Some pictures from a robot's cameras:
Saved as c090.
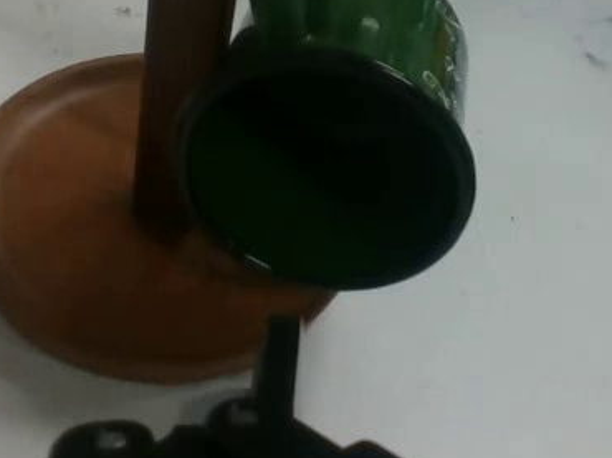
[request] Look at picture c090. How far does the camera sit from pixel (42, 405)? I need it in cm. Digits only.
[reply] 34.6
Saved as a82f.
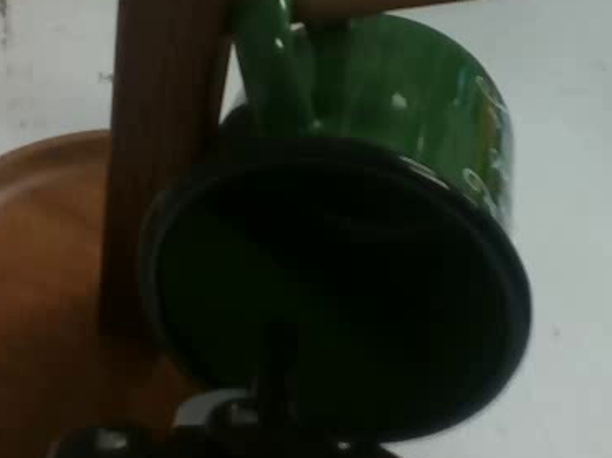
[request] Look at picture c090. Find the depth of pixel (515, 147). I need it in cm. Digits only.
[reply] 46.2
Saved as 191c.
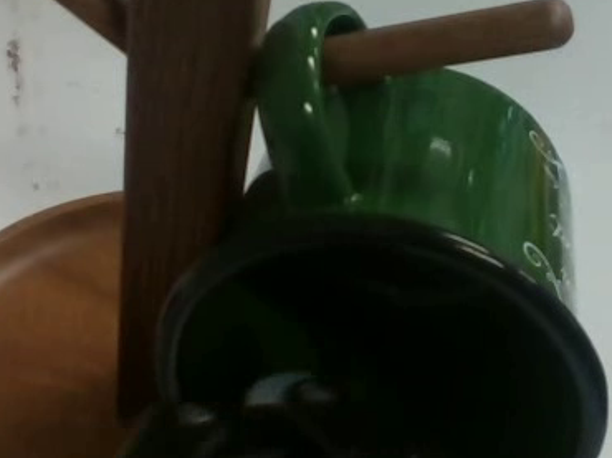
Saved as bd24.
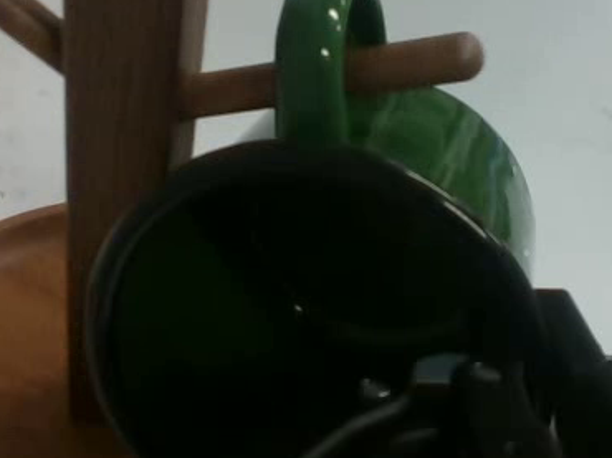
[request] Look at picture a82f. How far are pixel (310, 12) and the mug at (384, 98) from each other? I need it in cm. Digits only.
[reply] 2.5
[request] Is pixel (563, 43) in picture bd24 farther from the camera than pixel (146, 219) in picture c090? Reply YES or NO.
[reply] YES
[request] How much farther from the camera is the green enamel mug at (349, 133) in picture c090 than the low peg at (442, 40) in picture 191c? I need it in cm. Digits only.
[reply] 17.0
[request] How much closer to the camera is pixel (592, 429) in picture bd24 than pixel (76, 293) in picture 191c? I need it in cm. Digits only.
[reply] 17.4
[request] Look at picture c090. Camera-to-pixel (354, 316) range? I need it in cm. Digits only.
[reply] 39.0
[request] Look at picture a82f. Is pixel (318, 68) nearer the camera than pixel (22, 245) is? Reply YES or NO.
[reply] YES
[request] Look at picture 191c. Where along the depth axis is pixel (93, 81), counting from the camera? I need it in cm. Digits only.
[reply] 40.3
